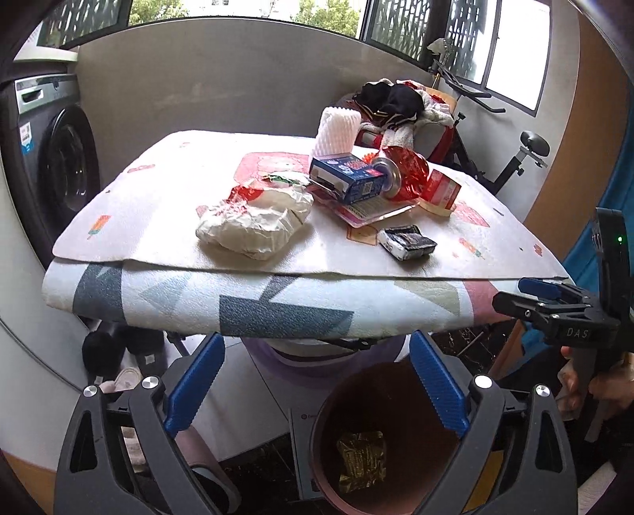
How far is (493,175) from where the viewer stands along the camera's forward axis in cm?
128.3

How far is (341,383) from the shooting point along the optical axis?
0.32 meters

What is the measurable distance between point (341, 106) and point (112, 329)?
1488 mm

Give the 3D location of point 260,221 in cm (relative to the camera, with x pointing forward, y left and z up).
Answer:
(23.5, 5.4, 4.2)

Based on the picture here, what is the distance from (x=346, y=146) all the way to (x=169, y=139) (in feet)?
1.52

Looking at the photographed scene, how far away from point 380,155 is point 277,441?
2.158 ft

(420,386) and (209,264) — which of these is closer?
(209,264)

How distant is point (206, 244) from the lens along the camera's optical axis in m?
0.24

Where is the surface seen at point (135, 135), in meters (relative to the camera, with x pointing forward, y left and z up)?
(0.771, 0.823, 0.586)

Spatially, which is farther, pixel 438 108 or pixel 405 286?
pixel 438 108

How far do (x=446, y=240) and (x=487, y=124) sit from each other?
1.64 metres

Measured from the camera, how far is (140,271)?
0.661ft

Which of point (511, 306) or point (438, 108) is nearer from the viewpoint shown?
point (511, 306)

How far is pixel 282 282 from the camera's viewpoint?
227mm

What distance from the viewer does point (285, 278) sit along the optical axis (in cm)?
23.1

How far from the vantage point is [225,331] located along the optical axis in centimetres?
19.1

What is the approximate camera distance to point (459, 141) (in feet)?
3.99

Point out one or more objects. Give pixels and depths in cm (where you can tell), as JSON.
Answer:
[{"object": "folding table", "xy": [159, 206], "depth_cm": 28.0}, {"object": "exercise bike", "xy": [514, 161]}, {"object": "front-loading washing machine", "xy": [60, 166]}]
